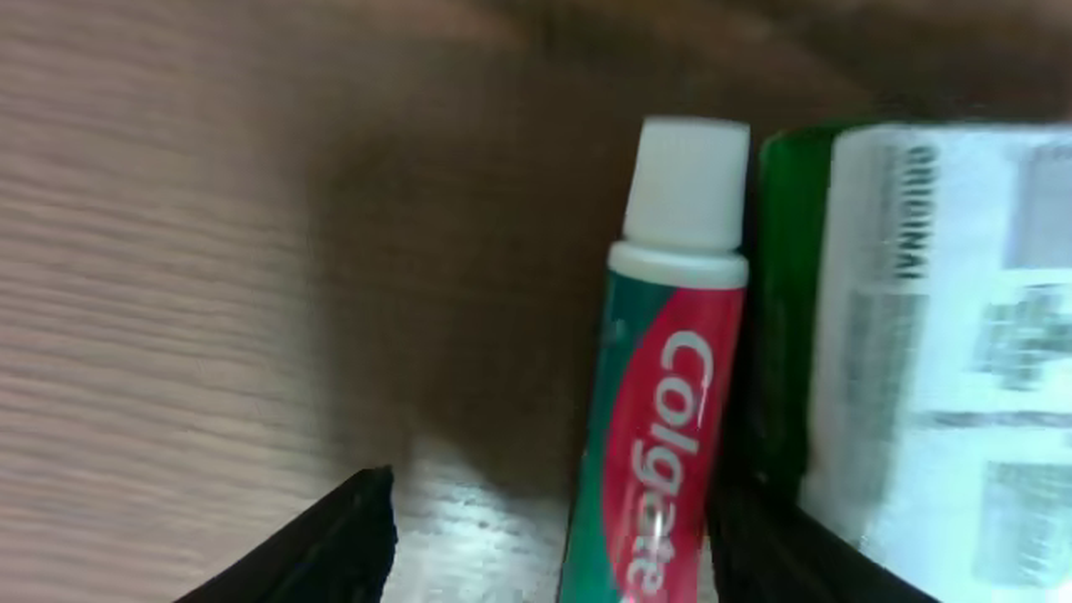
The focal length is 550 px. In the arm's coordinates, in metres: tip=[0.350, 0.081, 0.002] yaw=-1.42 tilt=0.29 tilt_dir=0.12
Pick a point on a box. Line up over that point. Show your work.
Box: at (940, 335)
Where the gripper would land: (534, 462)
Gap right in the image ≈ 0.056 m
Gap up in the image ≈ 0.033 m
Image right, in the arm's axes = (cos(yaw), sin(yaw)) = (cos(-1.42), sin(-1.42)) = (0.150, -0.989)
Image up, in the arm's axes = (-sin(yaw), cos(yaw)) = (0.989, 0.150)
Move = gap right × image right + gap up × image up = 0.056 × (0.150, -0.989) + 0.033 × (0.989, 0.150) = (0.041, -0.050) m
Goal = tip + move = (0.350, 0.081) + (0.041, -0.050) = (0.391, 0.031) m
Distance to move = √(0.041² + (-0.050)²) = 0.065 m
Lined up before the move (within 0.02 m)? 0.065 ≥ 0.02, so no
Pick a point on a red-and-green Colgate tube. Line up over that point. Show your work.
Red-and-green Colgate tube: at (664, 419)
Where the gripper would land: (534, 462)
Gap right in the image ≈ 0.019 m
Gap up in the image ≈ 0.018 m
Image right, in the arm's axes = (cos(yaw), sin(yaw)) = (cos(-1.42), sin(-1.42)) = (0.150, -0.989)
Image up, in the arm's axes = (-sin(yaw), cos(yaw)) = (0.989, 0.150)
Move = gap right × image right + gap up × image up = 0.019 × (0.150, -0.989) + 0.018 × (0.989, 0.150) = (0.021, -0.016) m
Goal = tip + move = (0.350, 0.081) + (0.021, -0.016) = (0.371, 0.065) m
Distance to move = √(0.021² + (-0.016)²) = 0.026 m
Lined up before the move (within 0.02 m)? 0.026 ≥ 0.02, so no
